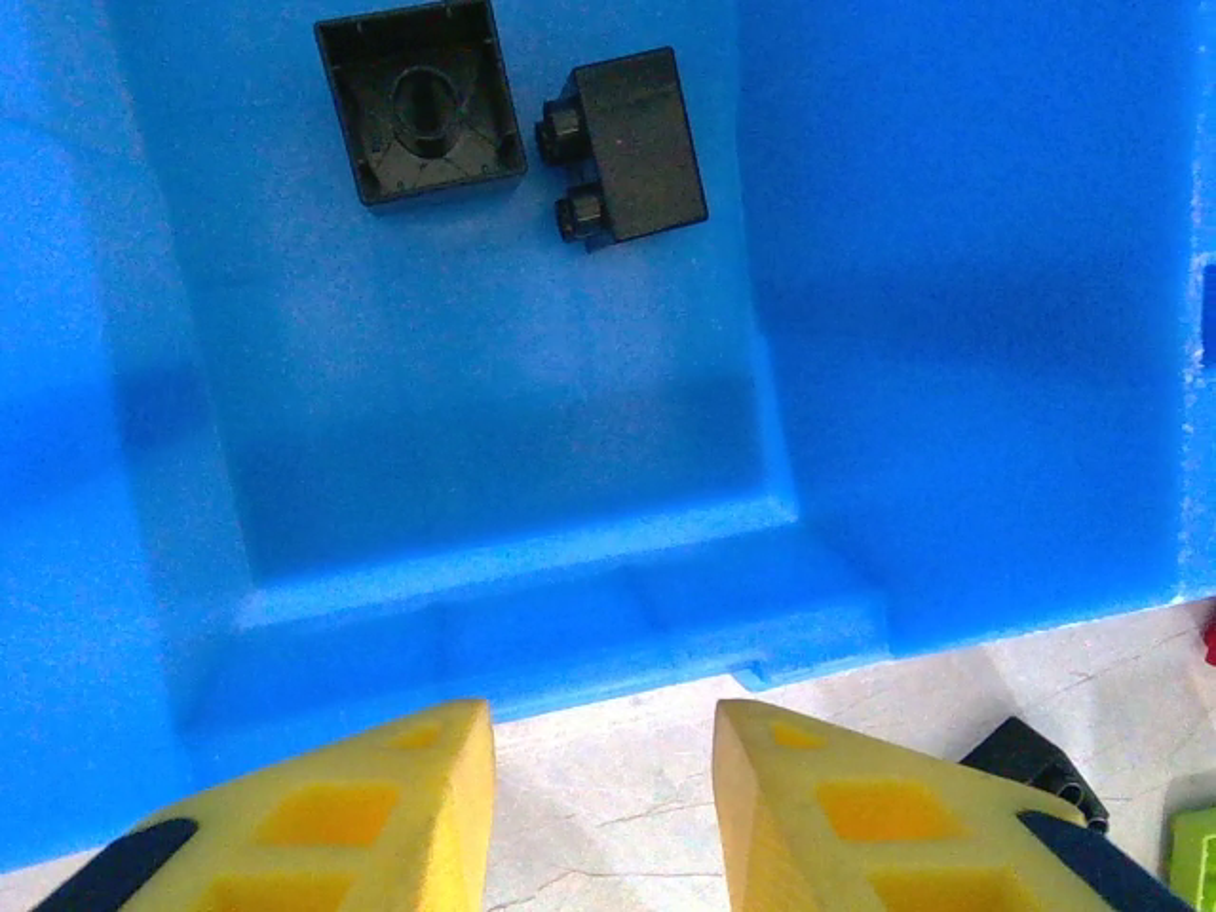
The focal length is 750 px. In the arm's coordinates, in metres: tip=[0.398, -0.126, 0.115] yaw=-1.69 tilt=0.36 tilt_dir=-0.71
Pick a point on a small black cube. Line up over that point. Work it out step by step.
Small black cube: pixel (415, 75)
Spot straight below the gripper: (524, 552)
Offset right in the picture ≈ -0.021 m
Offset up in the picture ≈ 0.098 m
Picture right, in the arm's axes = (cos(yaw), sin(yaw)) = (cos(-1.69), sin(-1.69)) = (-0.119, -0.993)
Picture up, in the arm's axes = (-sin(yaw), cos(yaw)) = (0.993, -0.119)
Move = offset right × picture right + offset up × picture up = -0.021 × (-0.119, -0.993) + 0.098 × (0.993, -0.119) = (0.100, 0.009) m
New position = tip + move = (0.398, -0.126) + (0.100, 0.009) = (0.498, -0.117) m
Distance to move = √(0.100² + 0.009²) = 0.100 m
Lined up before moving (within 0.02 m)? 0.100 ≥ 0.02, so no
